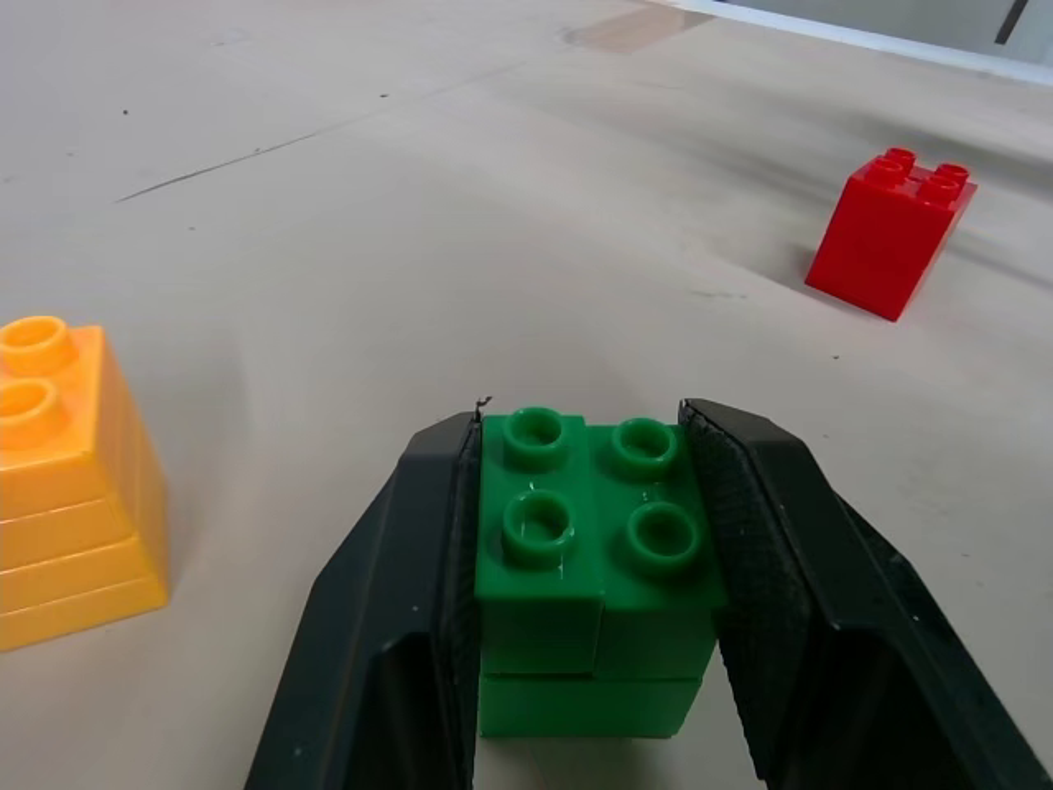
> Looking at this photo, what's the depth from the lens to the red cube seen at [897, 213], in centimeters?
19
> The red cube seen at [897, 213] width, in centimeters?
3
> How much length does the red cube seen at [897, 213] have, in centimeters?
5
